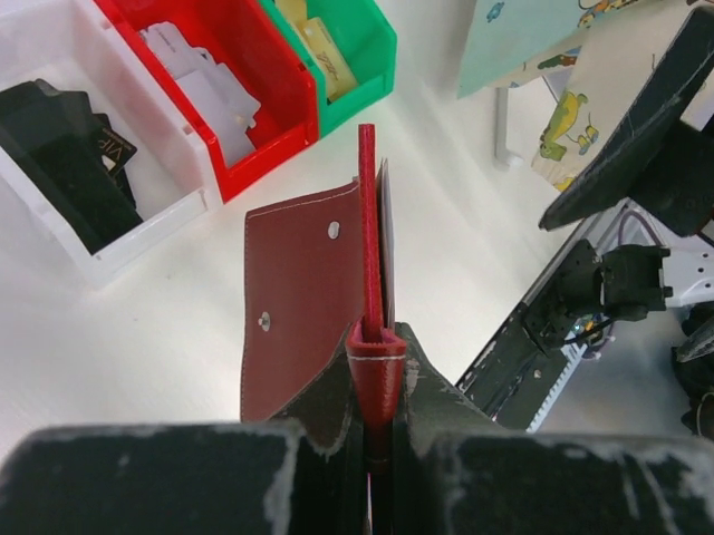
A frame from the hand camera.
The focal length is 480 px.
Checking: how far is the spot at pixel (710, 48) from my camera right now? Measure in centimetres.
20.3
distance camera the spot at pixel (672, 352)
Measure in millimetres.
782
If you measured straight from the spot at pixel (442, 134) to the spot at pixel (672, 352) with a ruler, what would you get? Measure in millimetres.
559
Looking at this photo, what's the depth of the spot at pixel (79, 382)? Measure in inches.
14.7
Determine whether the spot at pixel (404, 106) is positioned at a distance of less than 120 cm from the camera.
Yes.
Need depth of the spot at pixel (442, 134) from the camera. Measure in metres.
0.604
